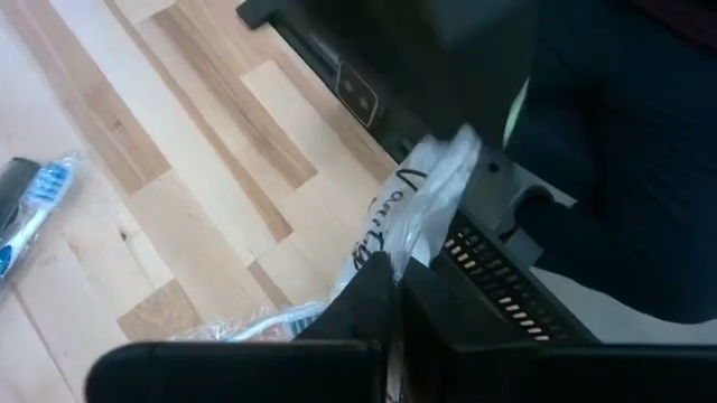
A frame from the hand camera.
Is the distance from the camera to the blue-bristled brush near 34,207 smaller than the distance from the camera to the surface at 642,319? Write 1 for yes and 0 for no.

1

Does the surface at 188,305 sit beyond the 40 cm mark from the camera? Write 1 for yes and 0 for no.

0

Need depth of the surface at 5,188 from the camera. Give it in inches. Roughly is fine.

10 in.

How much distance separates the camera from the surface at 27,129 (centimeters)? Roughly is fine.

28 cm.

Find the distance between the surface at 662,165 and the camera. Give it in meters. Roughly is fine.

0.51 m.

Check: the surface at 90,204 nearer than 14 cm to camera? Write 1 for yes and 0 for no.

0

